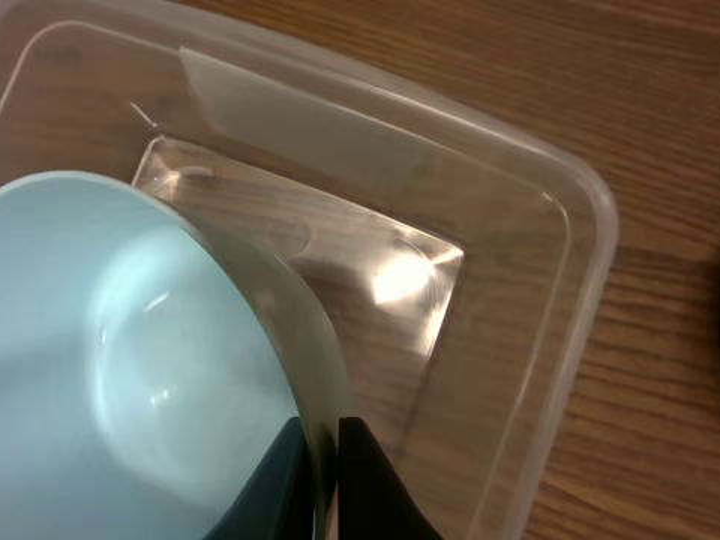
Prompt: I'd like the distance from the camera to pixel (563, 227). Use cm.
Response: 23 centimetres

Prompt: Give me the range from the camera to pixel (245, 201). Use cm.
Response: 22 centimetres

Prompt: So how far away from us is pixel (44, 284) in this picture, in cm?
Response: 13 centimetres

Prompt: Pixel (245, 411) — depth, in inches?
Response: 6 inches

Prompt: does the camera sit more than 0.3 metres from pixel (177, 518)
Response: no

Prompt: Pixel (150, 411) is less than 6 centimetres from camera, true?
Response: no

